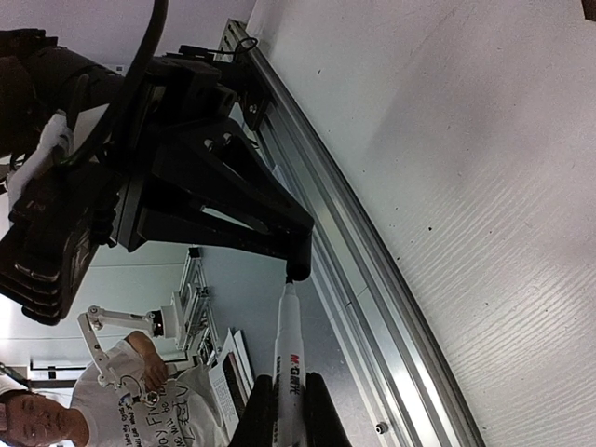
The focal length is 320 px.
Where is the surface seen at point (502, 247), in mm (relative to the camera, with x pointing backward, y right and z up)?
(-175, 136, -14)

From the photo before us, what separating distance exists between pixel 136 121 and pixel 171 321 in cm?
94.2

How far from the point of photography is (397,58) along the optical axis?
0.246 m

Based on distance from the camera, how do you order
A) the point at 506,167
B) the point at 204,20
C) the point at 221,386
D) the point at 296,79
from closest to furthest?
the point at 506,167 < the point at 296,79 < the point at 204,20 < the point at 221,386

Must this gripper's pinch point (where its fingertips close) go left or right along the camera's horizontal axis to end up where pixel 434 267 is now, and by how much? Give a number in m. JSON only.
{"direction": "right", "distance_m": 0.106}

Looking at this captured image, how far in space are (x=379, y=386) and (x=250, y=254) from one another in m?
0.310

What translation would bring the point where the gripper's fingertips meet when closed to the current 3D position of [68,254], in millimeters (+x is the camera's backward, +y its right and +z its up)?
(22, -62, 43)

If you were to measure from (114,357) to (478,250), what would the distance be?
1.001m

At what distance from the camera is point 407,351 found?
233 millimetres

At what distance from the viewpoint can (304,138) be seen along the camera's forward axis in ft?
1.204

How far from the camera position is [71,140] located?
93 mm

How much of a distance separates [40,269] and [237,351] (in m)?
0.550

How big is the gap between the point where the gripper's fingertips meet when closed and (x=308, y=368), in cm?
29.0

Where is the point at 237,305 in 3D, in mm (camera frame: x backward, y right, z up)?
(-576, -99, -148)

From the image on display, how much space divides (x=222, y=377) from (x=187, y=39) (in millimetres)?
733

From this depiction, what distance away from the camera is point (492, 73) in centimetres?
17.1

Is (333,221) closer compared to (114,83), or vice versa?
(114,83)

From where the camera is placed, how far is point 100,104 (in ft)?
0.423

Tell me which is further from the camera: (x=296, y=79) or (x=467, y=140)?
(x=296, y=79)

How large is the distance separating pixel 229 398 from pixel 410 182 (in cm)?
59.4

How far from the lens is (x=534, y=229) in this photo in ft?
0.510

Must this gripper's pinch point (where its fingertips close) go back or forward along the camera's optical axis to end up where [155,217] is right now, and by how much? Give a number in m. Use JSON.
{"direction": "forward", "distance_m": 0.046}

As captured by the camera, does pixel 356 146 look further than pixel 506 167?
Yes

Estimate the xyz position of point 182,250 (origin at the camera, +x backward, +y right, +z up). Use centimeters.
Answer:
(-165.0, -57.5, -13.4)

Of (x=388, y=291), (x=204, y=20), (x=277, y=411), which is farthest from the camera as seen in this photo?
(x=204, y=20)

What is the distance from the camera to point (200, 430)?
2.589ft

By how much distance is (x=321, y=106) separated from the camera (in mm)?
348
